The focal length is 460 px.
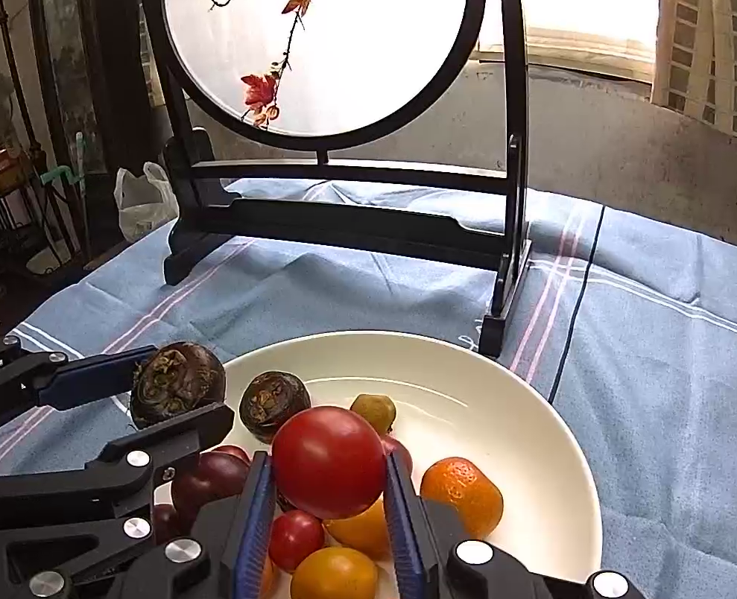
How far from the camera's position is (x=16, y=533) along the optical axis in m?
0.077

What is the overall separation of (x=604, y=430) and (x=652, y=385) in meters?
0.063

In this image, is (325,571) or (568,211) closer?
(325,571)

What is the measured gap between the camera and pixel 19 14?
49.77 inches

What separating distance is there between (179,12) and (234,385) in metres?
0.346

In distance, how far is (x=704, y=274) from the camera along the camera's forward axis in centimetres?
38.6

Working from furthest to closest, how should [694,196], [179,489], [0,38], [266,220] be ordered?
[0,38], [694,196], [266,220], [179,489]

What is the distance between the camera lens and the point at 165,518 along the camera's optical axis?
18.3cm

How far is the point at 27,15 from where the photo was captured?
1244mm

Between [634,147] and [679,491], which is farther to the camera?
[634,147]

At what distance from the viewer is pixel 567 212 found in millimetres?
493

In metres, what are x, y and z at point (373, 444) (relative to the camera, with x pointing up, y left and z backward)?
(-0.037, -0.002, -0.115)

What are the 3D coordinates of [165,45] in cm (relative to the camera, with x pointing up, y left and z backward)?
(25.3, 18.7, -36.5)

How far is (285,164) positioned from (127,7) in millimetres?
1318

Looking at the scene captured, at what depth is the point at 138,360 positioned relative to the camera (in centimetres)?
17.2

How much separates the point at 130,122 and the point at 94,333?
1268 millimetres

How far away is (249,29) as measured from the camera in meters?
0.341

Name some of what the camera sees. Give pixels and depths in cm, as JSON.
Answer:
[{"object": "red tomato", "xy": [328, 461], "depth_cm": 10.7}]
